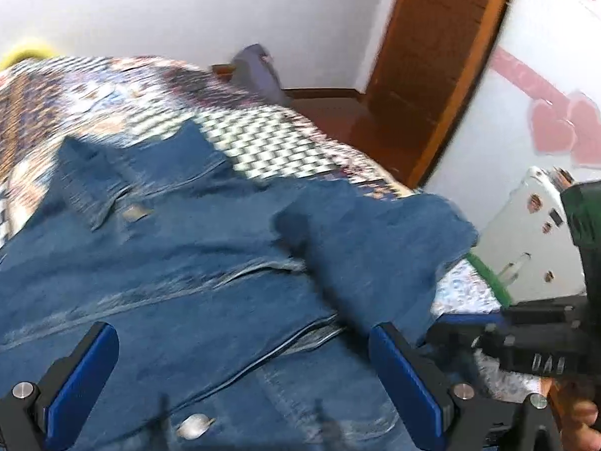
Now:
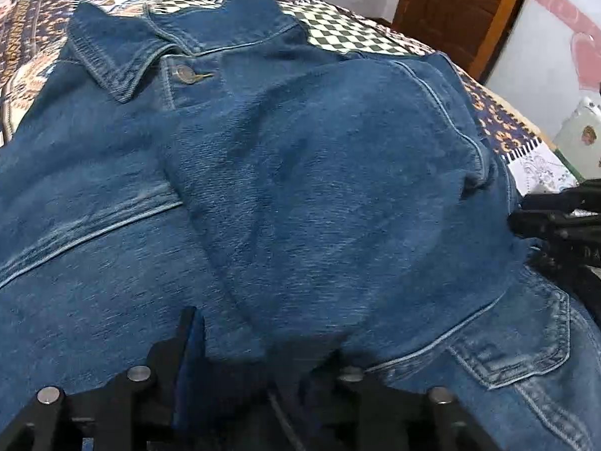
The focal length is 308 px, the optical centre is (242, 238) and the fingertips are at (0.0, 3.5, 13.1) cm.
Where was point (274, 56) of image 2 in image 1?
[203, 191]
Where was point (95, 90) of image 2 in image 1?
[77, 215]
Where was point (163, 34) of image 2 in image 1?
[125, 174]
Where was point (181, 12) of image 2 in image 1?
[142, 144]
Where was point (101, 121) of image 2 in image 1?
[80, 242]
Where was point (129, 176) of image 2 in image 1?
[98, 285]
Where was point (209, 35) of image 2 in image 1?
[159, 172]
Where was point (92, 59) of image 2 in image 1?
[74, 193]
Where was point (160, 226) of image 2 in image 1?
[116, 321]
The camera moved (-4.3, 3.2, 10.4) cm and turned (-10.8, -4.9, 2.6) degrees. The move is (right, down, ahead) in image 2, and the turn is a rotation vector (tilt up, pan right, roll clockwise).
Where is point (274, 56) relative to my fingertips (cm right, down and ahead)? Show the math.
In image 1: (203, 191)
Lens distortion: too large to triangulate
Estimated depth ~ 20.8 cm
Right of the camera ~ 2.5 cm
Down from the camera ~ -14.1 cm
From the fingertips = (right, down, depth) - fingertips = (2.5, -14.1, 20.8) - (0.0, 3.5, 13.1) = (2.5, -17.6, 7.7) cm
Between the fingers? no
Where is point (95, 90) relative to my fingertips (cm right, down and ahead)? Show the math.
In image 1: (77, 215)
Lens distortion: too large to triangulate
Estimated depth ~ 17.3 cm
Right of the camera ~ -9.9 cm
Down from the camera ~ -10.0 cm
From the fingertips = (right, down, depth) - fingertips = (-9.9, -10.0, 17.3) - (0.0, 3.5, 13.1) = (-9.9, -13.5, 4.2) cm
Between the fingers? no
